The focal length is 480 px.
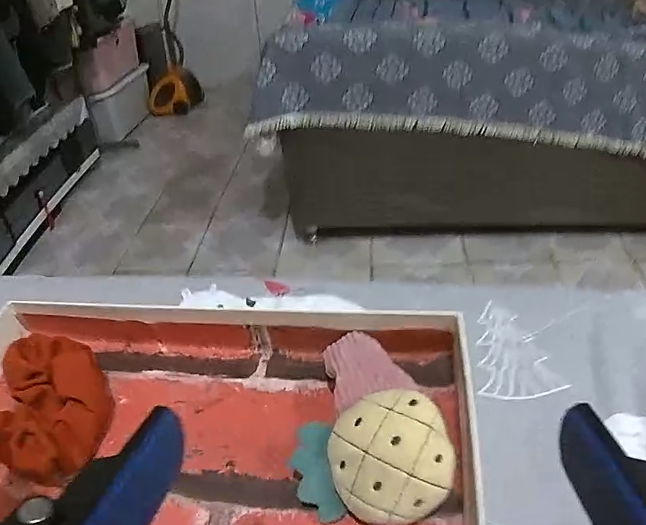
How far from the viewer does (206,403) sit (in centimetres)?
27.2

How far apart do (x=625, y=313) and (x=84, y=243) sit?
196.7 cm

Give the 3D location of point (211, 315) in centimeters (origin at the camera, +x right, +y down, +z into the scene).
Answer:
(-6.9, 3.2, 29.3)

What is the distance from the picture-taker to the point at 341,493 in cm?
20.1

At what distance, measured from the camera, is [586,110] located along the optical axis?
1224mm

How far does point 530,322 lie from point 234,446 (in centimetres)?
19.9

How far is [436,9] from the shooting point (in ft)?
7.38

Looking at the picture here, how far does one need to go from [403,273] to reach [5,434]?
134.9 cm

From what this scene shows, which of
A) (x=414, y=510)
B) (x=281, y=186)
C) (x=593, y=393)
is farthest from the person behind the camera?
(x=281, y=186)

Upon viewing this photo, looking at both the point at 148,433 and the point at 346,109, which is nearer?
the point at 148,433

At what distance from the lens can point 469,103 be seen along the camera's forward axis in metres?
1.26

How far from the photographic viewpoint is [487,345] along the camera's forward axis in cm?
28.4

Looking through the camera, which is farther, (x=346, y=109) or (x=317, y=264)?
(x=317, y=264)

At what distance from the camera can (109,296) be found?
35.8 cm

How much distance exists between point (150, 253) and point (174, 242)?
0.333 feet

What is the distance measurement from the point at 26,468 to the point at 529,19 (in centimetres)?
256.4

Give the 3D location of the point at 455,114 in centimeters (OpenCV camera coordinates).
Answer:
(36.7, -42.3, 129.0)

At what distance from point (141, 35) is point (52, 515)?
10.660 feet

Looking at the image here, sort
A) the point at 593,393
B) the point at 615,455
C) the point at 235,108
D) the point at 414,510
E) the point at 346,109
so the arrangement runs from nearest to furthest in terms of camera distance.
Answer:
1. the point at 615,455
2. the point at 414,510
3. the point at 593,393
4. the point at 346,109
5. the point at 235,108

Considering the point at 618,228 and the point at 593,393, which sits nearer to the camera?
the point at 593,393

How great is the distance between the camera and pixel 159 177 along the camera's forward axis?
2220 millimetres

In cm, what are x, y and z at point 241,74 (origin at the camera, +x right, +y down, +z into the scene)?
(-60.3, -134.2, 326.4)

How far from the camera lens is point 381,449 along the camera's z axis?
193 mm
